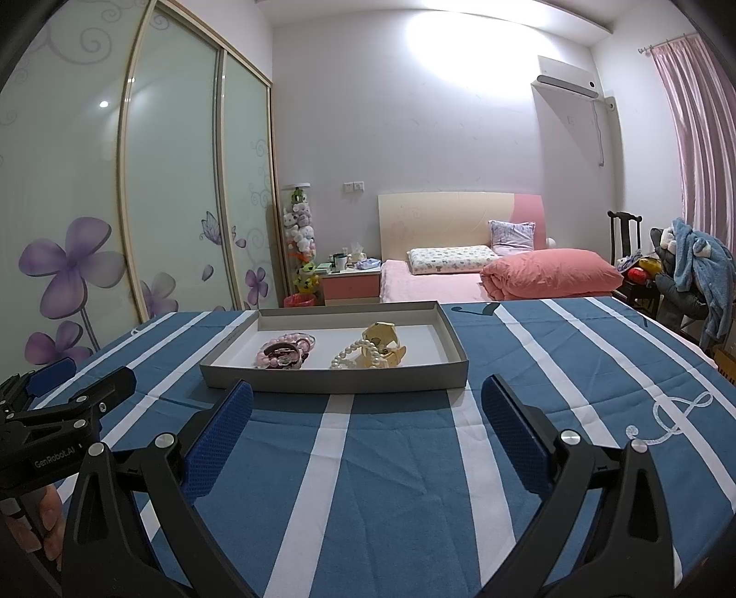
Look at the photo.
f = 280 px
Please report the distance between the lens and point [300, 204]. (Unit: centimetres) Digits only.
212.6
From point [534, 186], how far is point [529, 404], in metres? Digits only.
2.541
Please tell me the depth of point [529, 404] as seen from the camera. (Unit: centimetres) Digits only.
24.9
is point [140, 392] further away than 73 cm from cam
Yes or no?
No
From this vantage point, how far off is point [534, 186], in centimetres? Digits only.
210.2
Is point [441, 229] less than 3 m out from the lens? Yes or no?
Yes
